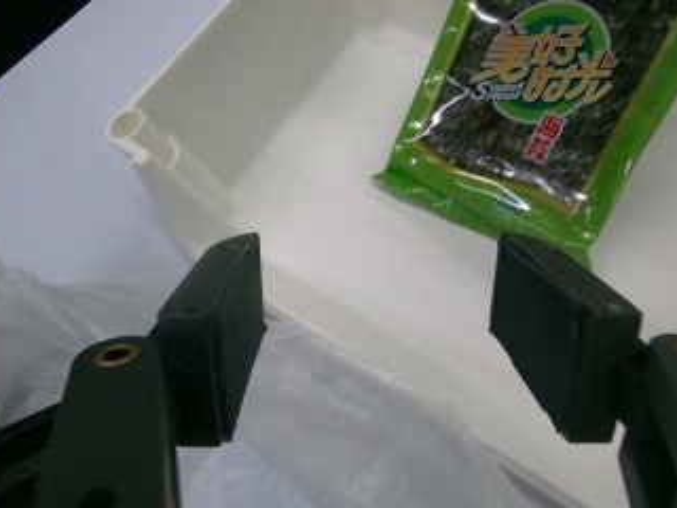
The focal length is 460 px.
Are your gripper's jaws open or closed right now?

Open, with a wide gap

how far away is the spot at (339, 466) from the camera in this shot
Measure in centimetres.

about 19.2 cm

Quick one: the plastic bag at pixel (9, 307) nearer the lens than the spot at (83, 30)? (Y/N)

Y

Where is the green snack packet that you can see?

The green packet is lying inside the white tray.

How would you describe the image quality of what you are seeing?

The image is somewhat soft and grainy, but the main objects are still easy to make out.

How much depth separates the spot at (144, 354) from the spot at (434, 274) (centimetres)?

about 15.2 cm

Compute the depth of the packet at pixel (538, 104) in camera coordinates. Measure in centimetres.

about 19.6 cm

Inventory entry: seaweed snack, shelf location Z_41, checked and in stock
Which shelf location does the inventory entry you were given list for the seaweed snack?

The entry lists shelf location Z_41.

